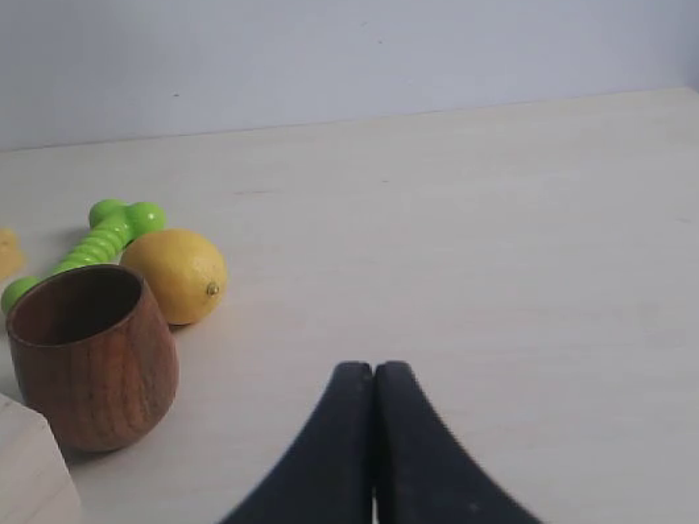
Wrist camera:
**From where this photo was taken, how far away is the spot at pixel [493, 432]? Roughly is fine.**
33 centimeters.

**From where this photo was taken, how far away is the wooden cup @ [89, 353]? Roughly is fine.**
30 centimeters.

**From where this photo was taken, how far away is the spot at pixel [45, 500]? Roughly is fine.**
29 centimeters.

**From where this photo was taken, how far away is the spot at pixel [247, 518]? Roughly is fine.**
7 centimeters.

